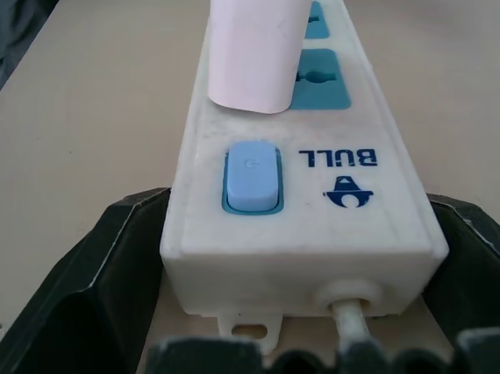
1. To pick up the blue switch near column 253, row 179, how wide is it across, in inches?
0.4
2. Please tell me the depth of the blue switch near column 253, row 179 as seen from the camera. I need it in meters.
0.074
